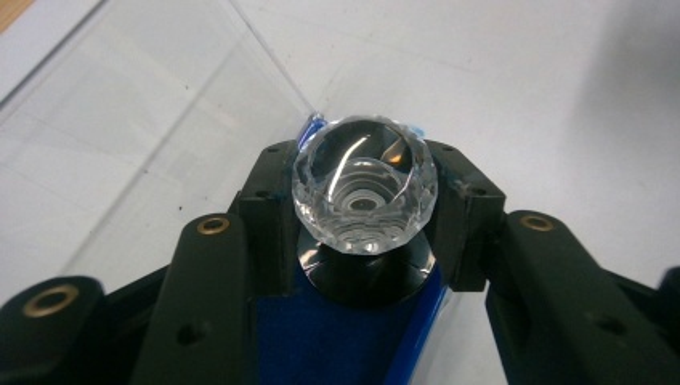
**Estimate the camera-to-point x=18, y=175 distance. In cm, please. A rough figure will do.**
18 cm.

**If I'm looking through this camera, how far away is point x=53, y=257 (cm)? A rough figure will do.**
16 cm.

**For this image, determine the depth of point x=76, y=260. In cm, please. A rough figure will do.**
16 cm.

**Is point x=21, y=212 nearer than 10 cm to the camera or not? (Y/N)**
N.

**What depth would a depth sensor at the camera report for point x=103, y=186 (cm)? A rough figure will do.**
18 cm.

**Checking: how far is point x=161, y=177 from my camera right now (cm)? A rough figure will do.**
18 cm.

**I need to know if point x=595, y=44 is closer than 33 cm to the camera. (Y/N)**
Y.

